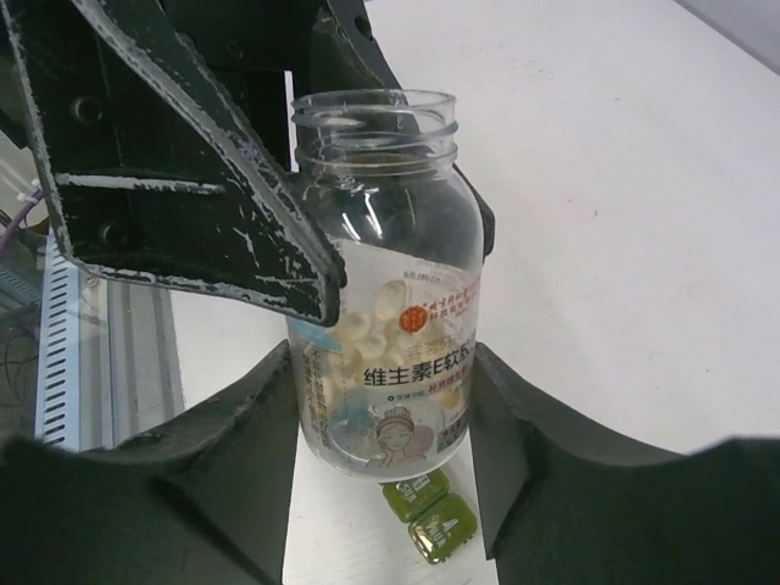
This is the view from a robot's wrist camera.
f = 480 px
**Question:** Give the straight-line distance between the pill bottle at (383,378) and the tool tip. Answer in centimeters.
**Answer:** Roughly 3.8 cm.

